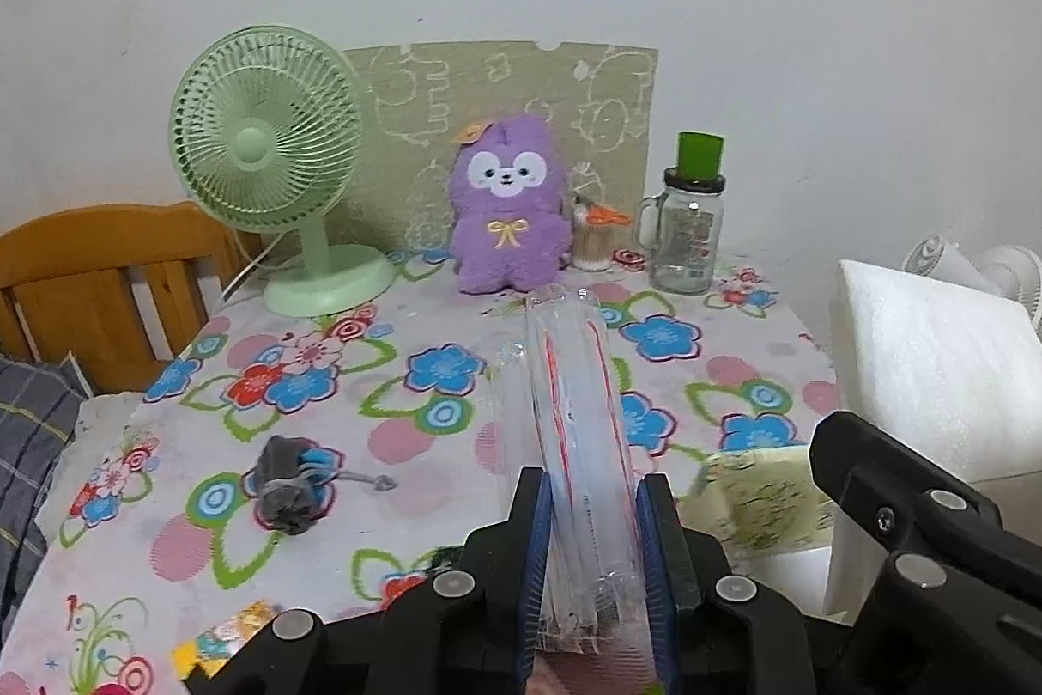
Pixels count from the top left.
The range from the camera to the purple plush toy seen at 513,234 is 578 mm.
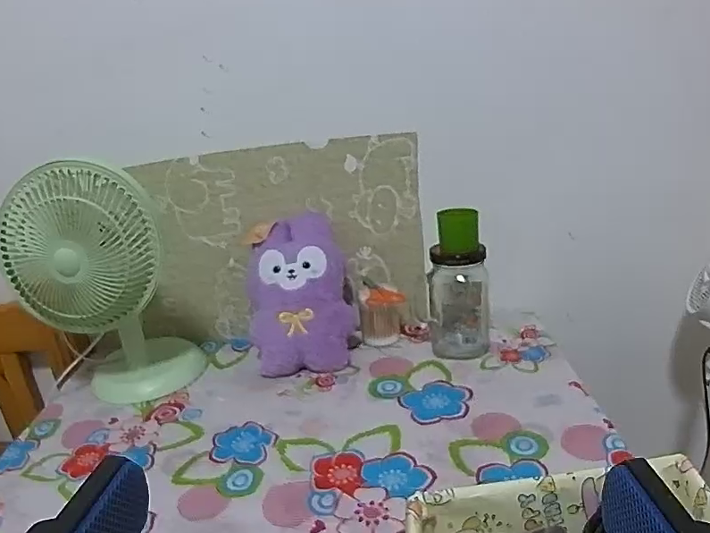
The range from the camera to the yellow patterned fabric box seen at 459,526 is 335 mm.
